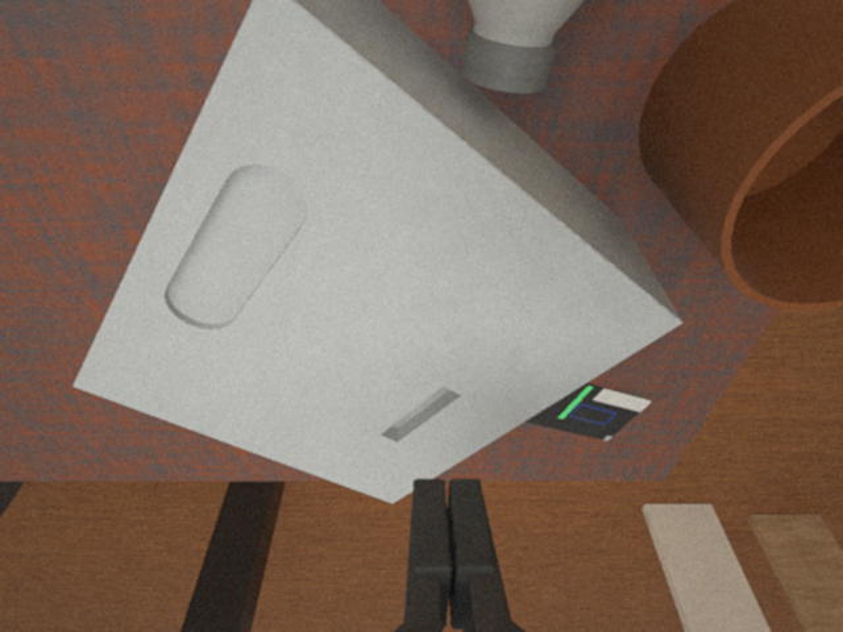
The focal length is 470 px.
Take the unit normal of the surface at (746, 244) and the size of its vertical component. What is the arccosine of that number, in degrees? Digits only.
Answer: 90
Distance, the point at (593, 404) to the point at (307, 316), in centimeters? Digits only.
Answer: 23.9
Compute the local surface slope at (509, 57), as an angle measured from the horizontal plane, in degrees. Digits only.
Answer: 9
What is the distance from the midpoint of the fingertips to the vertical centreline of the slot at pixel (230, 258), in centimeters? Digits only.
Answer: 7.6
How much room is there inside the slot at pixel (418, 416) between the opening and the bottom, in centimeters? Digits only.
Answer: 0.8
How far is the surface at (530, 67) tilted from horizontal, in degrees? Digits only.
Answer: 20
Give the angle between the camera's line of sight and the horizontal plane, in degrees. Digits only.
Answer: 48
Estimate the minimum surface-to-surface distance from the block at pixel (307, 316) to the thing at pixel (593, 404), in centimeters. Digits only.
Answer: 6.0
